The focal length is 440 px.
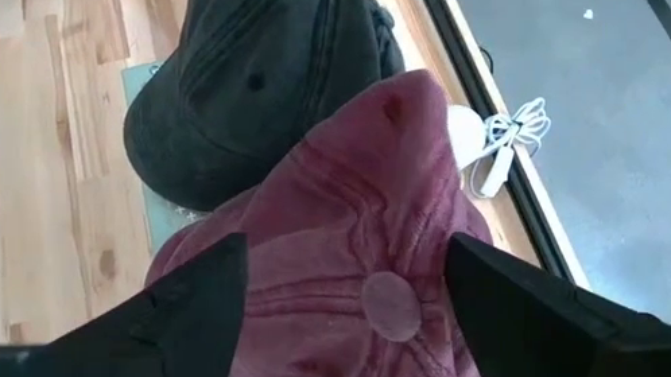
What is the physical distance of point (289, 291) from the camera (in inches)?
4.88

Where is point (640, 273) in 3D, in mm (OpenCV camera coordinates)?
(915, 256, 1363)

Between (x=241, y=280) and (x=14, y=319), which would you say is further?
(x=14, y=319)

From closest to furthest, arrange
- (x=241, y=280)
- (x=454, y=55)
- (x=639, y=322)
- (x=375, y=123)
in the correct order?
(x=639, y=322) → (x=241, y=280) → (x=375, y=123) → (x=454, y=55)

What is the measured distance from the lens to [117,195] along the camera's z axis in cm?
50.1

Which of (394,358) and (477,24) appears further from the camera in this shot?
(477,24)

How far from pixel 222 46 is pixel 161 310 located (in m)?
0.198

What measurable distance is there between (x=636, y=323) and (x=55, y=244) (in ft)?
1.812

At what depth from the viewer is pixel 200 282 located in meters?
0.075

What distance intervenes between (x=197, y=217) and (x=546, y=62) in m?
1.559

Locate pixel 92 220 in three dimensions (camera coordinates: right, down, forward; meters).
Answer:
(-0.282, 0.037, 0.491)

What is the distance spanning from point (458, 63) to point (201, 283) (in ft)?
1.813

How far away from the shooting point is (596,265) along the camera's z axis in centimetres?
135.9

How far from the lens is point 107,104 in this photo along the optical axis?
532mm

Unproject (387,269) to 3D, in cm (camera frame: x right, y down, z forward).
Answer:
(1.3, 2.1, 11.3)

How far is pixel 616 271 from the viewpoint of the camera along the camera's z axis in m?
1.360

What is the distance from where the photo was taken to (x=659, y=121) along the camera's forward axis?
151.9 centimetres

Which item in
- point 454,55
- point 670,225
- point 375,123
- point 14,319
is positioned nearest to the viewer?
point 375,123

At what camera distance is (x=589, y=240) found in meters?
1.381

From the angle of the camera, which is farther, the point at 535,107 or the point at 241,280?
the point at 535,107

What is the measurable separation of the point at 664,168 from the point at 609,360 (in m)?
1.751

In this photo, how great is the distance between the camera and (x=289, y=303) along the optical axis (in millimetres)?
124

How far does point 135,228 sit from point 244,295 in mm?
447
